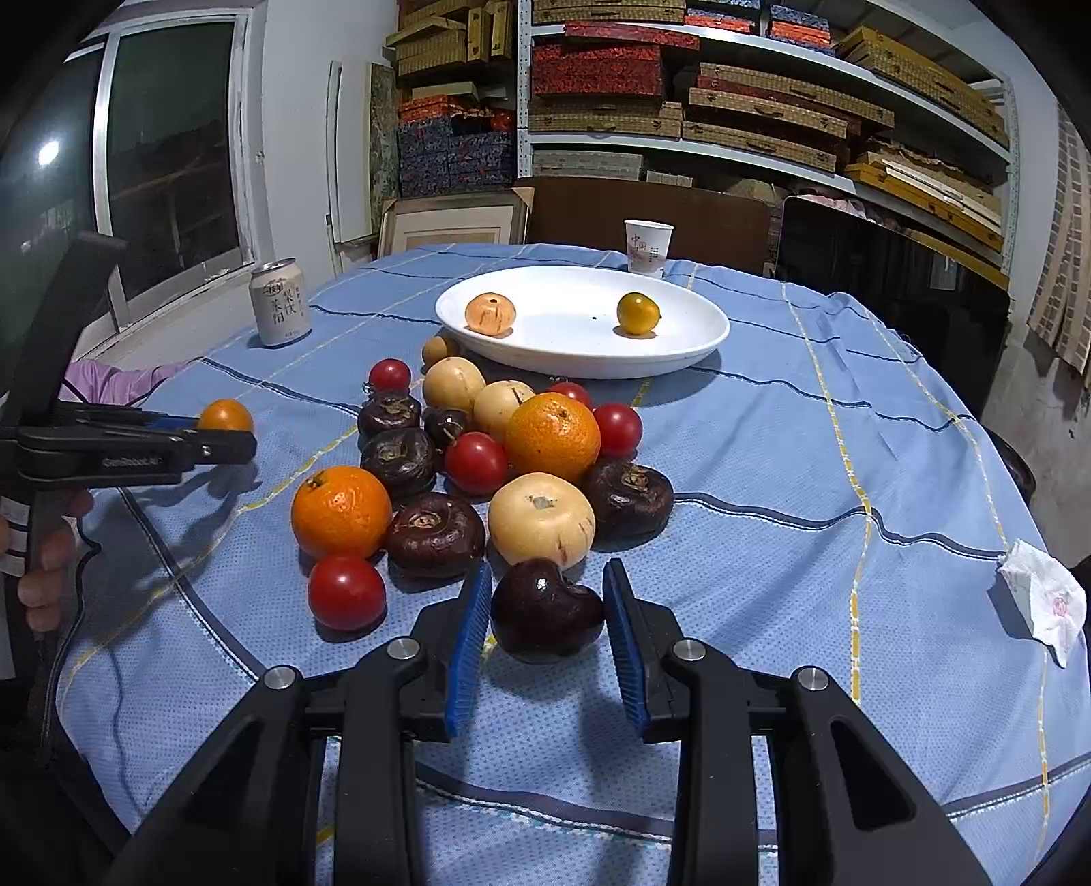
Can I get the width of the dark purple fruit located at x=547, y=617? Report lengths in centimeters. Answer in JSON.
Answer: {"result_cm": 3.1}
